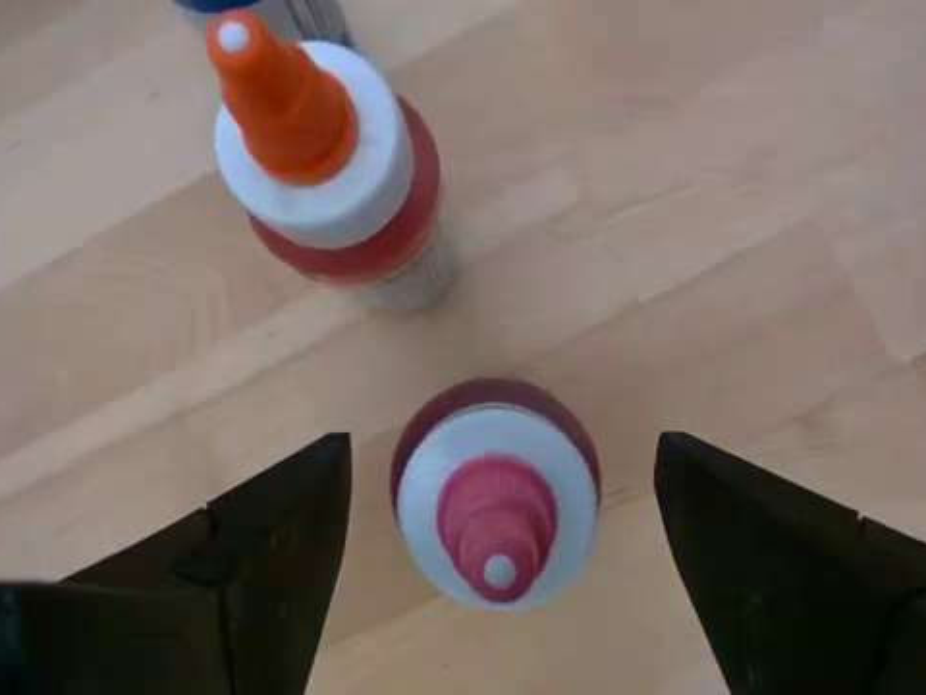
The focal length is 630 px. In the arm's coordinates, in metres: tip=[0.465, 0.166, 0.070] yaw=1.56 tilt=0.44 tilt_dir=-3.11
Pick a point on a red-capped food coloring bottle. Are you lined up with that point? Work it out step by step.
Red-capped food coloring bottle: pixel (492, 483)
Going straight down, the gripper lands at: (485, 462)
Offset right in the image ≈ -0.001 m
Offset up in the image ≈ 0.000 m
Image right, in the arm's axes = (cos(yaw), sin(yaw)) = (cos(1.56), sin(1.56)) = (0.011, 1.000)
Image up, in the arm's axes = (-sin(yaw), cos(yaw)) = (-1.000, 0.011)
Move = offset right · image right + offset up · image up = -0.001 · (0.011, 1.000) + 0.000 · (-1.000, 0.011) = (0.000, -0.001) m
New position = tip + move = (0.465, 0.166) + (0.000, -0.001) = (0.465, 0.165) m
Distance to move = √(0.000² + (-0.001)²) = 0.001 m
Lined up (within 0.02 m)? 0.001 < 0.02, so yes
